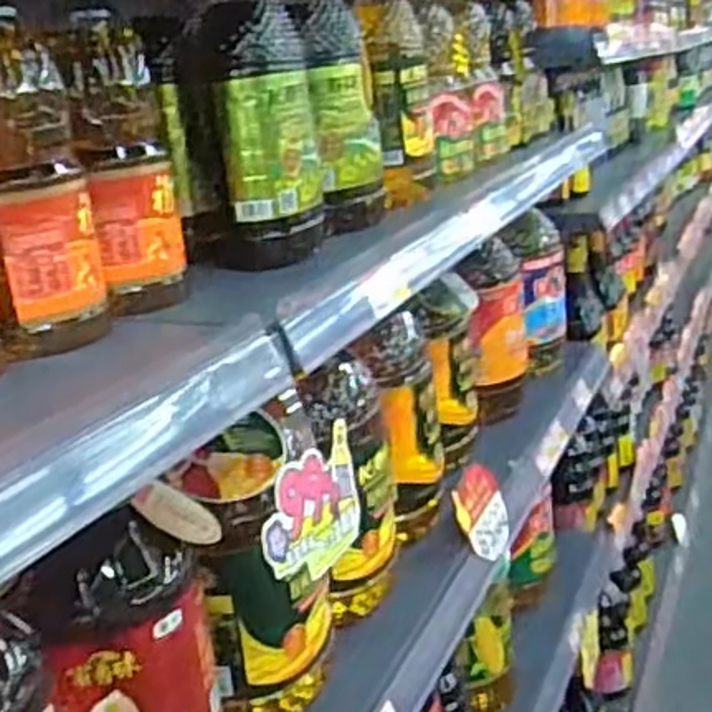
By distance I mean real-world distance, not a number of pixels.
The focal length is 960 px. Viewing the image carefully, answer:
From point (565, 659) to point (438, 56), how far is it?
42.11 inches

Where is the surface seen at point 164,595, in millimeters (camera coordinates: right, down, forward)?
(-139, 174, 711)

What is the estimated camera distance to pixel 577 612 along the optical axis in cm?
179.5

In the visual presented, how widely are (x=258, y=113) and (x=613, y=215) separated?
1353mm

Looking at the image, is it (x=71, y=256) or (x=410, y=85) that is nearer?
(x=71, y=256)

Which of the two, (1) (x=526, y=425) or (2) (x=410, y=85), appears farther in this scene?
(1) (x=526, y=425)

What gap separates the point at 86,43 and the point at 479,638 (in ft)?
3.483

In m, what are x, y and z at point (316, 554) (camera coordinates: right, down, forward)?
(-0.024, 0.118, 0.582)

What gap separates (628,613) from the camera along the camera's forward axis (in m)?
2.291

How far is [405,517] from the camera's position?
1207 millimetres

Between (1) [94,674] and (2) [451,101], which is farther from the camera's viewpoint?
(2) [451,101]

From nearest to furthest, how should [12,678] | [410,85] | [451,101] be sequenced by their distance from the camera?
[12,678]
[410,85]
[451,101]

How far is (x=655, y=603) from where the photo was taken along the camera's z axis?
8.398ft

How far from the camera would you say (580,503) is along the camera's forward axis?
2120mm

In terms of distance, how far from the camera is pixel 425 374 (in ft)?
3.807

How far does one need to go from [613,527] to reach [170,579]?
1.656 metres

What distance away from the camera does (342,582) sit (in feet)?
3.236

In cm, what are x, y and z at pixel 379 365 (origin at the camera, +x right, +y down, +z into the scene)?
(2.6, 1.1, 109.1)

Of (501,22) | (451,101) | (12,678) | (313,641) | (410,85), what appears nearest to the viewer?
(12,678)

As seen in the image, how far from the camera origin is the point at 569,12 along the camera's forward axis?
5.671ft

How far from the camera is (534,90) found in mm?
1670

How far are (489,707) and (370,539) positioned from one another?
565mm

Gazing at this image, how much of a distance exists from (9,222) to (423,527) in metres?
0.714
